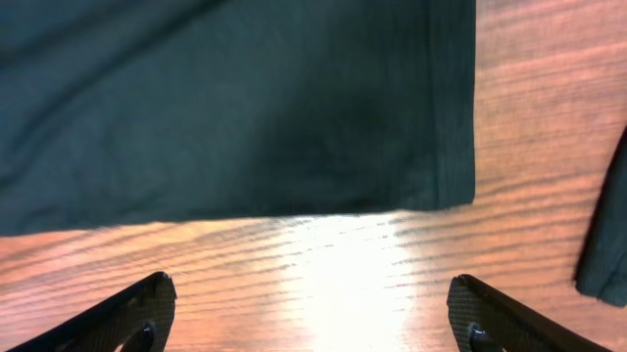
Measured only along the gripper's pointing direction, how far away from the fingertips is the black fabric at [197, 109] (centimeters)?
I'd say 9.5 cm.
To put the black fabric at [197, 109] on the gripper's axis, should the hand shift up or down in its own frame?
It's up in the gripper's frame.
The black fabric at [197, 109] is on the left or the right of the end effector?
Going by the photo, left.
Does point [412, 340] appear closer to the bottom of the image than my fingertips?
Yes.
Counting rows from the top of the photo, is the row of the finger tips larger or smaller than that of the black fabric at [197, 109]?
The row number is larger for the finger tips.
